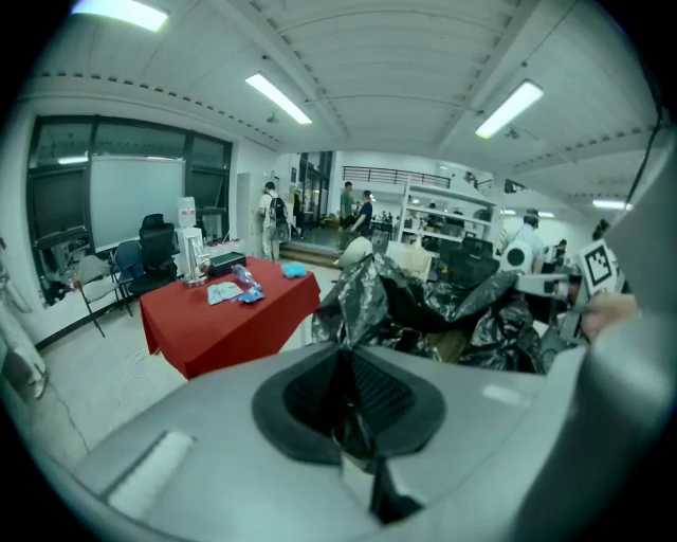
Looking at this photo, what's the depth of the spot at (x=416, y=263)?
209.9 centimetres.

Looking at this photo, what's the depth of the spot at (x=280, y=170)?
376.7 centimetres.

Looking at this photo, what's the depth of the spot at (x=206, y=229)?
262.0 centimetres.

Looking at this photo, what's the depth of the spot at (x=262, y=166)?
315.5 centimetres.

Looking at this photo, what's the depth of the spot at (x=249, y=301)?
60.2 centimetres.

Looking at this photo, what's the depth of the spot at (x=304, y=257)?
348.0 centimetres.

